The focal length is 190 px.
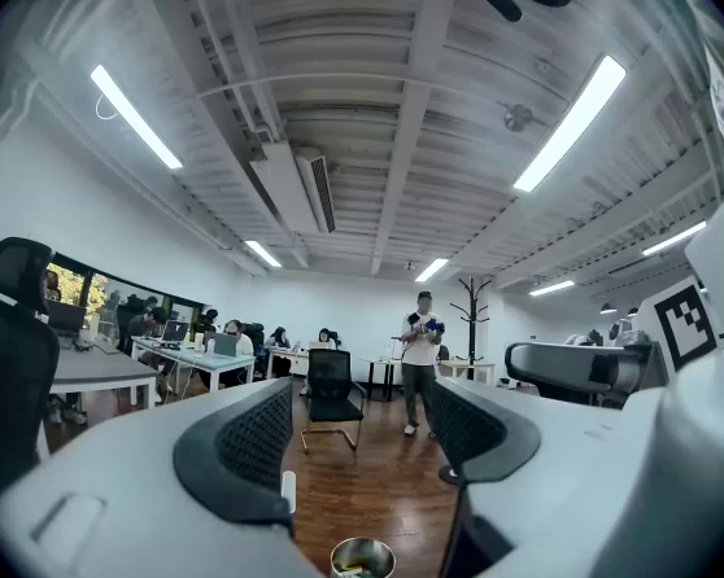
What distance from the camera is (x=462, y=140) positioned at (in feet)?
4.710

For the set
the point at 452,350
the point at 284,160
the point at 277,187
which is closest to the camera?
the point at 284,160

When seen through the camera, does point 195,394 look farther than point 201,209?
No

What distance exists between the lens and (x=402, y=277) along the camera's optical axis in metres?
4.612

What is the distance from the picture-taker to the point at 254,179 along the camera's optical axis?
189.2 centimetres

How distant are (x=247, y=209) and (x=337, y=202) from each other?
5.025 feet

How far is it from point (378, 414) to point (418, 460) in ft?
4.021

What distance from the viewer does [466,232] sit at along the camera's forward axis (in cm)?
298.1

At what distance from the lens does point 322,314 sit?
4.424 m

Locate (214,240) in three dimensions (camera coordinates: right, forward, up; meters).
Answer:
(-2.494, 2.826, 0.822)

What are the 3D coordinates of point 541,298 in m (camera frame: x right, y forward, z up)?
(5.439, 4.729, -0.308)

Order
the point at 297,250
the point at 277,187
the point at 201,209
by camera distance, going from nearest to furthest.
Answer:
the point at 277,187, the point at 201,209, the point at 297,250

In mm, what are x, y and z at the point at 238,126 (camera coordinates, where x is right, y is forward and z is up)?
(-1177, 1352, 1545)

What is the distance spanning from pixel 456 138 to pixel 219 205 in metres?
3.416

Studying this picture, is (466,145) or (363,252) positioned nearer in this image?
(466,145)

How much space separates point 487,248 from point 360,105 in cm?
275.1

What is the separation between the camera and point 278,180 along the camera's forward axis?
1805 millimetres

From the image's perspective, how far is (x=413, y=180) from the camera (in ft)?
6.800

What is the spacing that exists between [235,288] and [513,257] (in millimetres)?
6525

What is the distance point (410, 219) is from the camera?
112.02 inches

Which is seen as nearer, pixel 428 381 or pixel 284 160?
pixel 284 160

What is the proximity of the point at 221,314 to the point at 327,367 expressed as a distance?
3687 mm

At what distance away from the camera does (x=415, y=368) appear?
2.175 m
